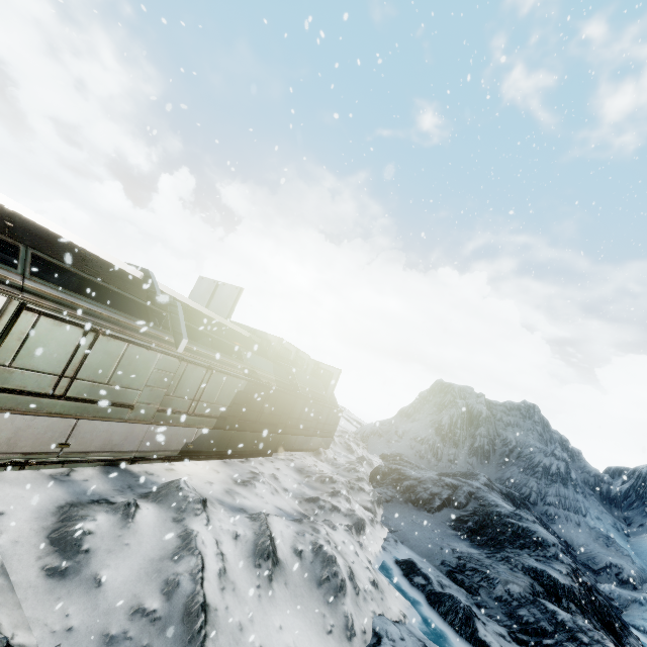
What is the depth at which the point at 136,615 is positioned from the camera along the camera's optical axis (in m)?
4.50

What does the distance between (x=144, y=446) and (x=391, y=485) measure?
14859 mm

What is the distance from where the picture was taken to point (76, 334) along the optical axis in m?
6.21

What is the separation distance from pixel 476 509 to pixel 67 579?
18.6 metres

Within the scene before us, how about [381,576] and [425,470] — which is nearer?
[381,576]

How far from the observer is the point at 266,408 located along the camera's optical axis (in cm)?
1288

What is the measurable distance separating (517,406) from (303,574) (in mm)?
36672

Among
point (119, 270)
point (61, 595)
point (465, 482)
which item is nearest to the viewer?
point (61, 595)

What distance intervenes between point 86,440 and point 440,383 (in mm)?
38252

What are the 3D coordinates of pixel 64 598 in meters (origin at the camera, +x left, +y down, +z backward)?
(3.51, 3.73, -4.38)

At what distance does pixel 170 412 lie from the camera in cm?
872

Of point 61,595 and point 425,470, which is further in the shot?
point 425,470

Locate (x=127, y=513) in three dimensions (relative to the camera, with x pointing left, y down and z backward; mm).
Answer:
(3477, 3369, -5750)

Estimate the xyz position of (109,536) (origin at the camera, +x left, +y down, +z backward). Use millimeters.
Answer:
(3514, 3497, -5316)

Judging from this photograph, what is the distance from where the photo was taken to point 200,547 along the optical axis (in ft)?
19.2

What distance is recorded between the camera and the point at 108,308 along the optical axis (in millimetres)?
7266

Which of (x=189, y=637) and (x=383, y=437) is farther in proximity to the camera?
(x=383, y=437)

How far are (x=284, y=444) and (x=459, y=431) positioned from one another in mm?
23860

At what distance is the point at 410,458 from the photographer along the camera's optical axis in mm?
30859

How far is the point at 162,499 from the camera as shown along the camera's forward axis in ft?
21.4

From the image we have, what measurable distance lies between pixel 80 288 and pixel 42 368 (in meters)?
6.51

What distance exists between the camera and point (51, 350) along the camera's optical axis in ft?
19.4

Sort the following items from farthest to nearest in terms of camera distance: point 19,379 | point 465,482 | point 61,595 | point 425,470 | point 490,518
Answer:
1. point 425,470
2. point 465,482
3. point 490,518
4. point 19,379
5. point 61,595
